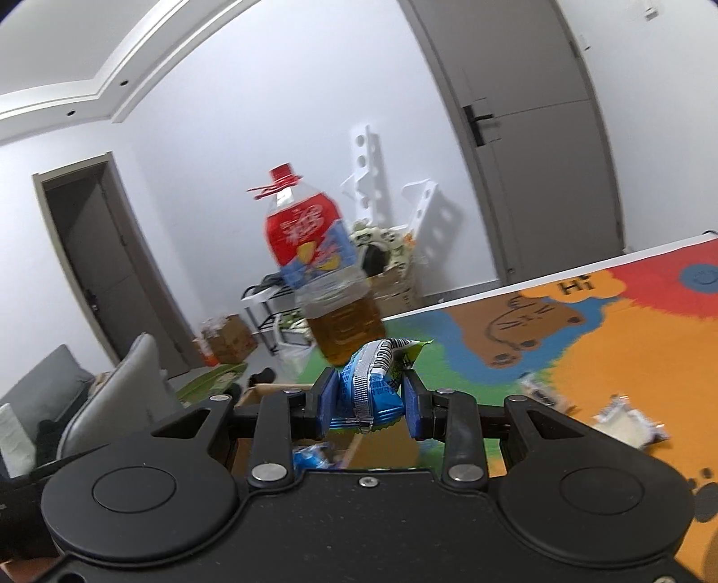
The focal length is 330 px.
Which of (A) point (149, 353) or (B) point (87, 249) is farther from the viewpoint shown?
(B) point (87, 249)

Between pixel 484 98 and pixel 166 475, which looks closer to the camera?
pixel 166 475

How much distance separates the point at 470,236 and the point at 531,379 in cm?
167.0

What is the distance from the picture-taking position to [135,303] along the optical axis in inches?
94.89

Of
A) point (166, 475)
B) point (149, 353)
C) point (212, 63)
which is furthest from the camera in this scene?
point (212, 63)

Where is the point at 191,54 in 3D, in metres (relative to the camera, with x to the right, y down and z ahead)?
(-1.246, -1.700, 1.648)

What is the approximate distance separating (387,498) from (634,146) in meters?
1.82

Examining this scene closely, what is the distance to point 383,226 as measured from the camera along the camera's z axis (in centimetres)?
187.7

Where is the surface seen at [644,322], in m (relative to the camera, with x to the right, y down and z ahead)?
(0.330, 0.032, 0.301)

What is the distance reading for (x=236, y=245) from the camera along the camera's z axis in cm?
224.5

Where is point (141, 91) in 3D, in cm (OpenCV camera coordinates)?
(-176.0, -158.6, 177.7)

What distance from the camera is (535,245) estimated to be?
69.83 inches

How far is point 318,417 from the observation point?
9.5 centimetres

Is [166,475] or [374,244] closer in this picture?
[166,475]

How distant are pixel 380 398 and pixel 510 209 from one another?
186.2 cm

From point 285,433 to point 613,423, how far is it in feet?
0.83

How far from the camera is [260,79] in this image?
167.9 centimetres

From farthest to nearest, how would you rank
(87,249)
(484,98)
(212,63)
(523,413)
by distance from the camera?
(87,249)
(212,63)
(484,98)
(523,413)

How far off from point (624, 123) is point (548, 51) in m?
0.58

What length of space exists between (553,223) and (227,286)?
229.3cm

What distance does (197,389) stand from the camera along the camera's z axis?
2.26 metres

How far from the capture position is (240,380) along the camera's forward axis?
7.030ft

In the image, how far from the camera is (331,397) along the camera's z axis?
0.12m
